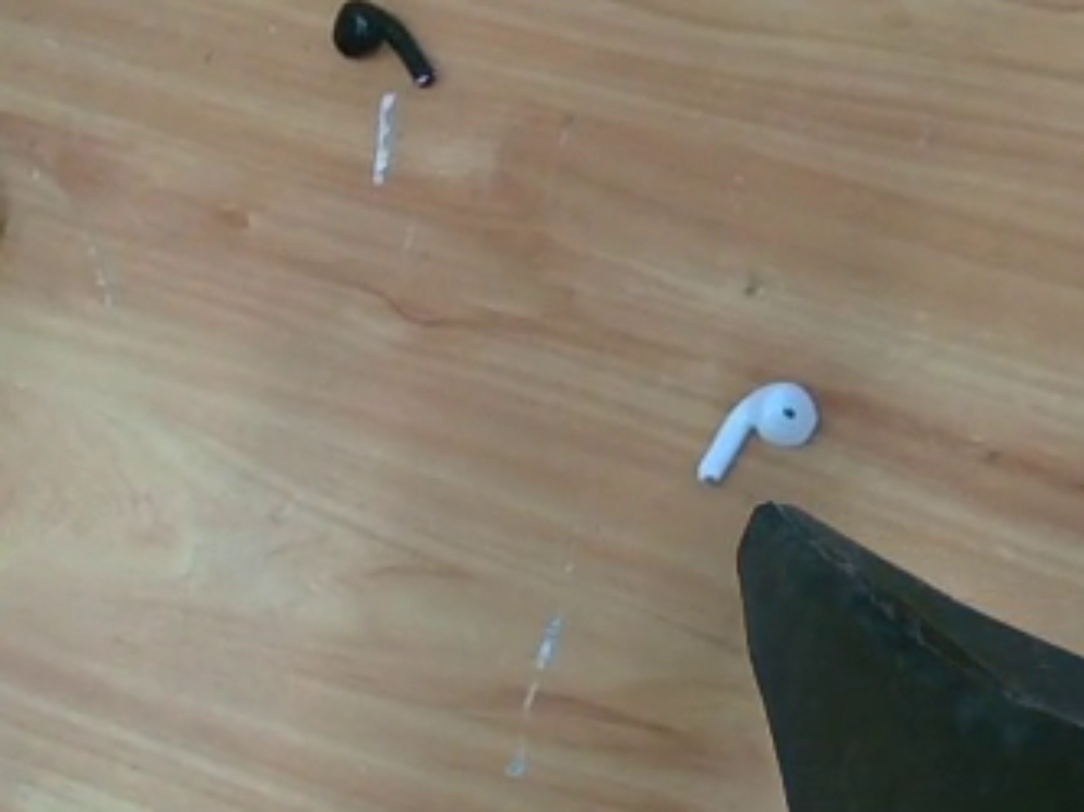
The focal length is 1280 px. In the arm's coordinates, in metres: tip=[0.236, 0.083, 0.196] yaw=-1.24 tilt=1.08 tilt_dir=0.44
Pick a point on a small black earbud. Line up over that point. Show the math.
Small black earbud: pixel (365, 27)
Where the gripper would land: (524, 589)
Gap right in the picture ≈ -0.042 m
Gap up in the picture ≈ 0.153 m
Picture right, in the arm's axes = (cos(yaw), sin(yaw)) = (cos(-1.24), sin(-1.24)) = (0.325, -0.946)
Picture up, in the arm's axes = (-sin(yaw), cos(yaw)) = (0.946, 0.325)
Move = gap right × picture right + gap up × picture up = -0.042 × (0.325, -0.946) + 0.153 × (0.946, 0.325) = (0.131, 0.089) m
New position = tip + move = (0.236, 0.083) + (0.131, 0.089) = (0.367, 0.172) m
Distance to move = √(0.131² + 0.089²) = 0.158 m
Lined up already (within 0.02 m)? 0.158 ≥ 0.02, so no
